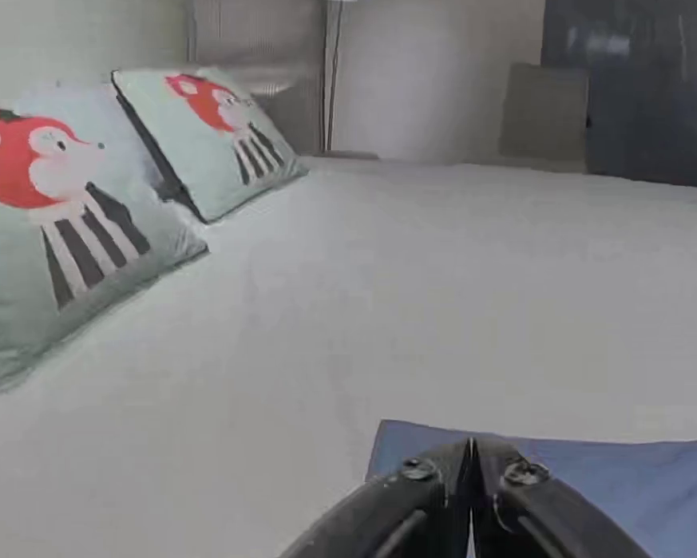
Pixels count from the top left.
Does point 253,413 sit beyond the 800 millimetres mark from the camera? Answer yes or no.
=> no
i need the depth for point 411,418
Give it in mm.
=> 401 millimetres
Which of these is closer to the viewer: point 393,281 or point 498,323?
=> point 498,323
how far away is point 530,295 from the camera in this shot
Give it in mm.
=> 584 millimetres
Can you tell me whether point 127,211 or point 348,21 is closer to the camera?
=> point 127,211
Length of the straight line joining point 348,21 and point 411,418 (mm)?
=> 2809 millimetres
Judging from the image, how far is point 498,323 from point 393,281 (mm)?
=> 174 millimetres
